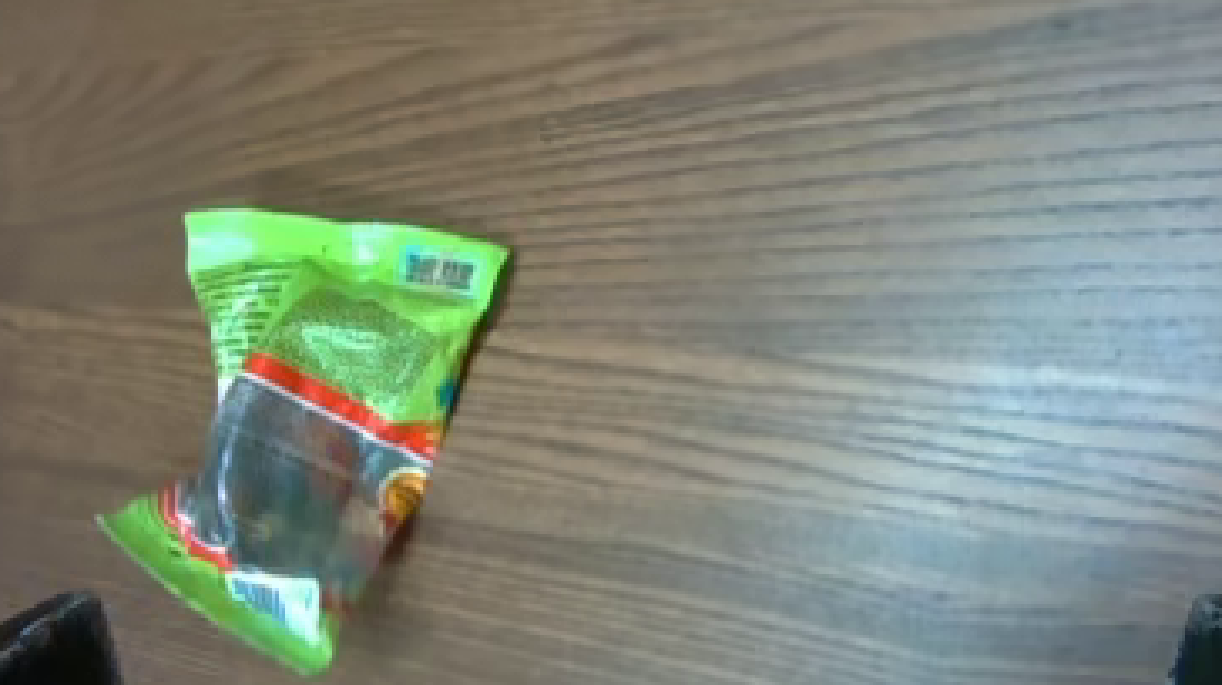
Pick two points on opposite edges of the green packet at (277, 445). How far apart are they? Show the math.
True size ≈ 15.5 cm
Edge pixels: (218, 625), (352, 224)
Apparent size = √((352 - 218)² + (625 - 224)²) = 423 px
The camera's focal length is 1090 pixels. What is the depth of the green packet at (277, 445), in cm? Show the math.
Distance = focal length × true size / apparent size = 1090 × 15.5 / 423 = 39.9 cm
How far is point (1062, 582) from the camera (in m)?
0.331
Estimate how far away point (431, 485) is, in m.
0.427
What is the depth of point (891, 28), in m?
0.385
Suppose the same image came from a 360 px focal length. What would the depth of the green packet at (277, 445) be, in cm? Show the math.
Distance = focal length × true size / apparent size = 360 × 15.5 / 423 = 13.2 cm
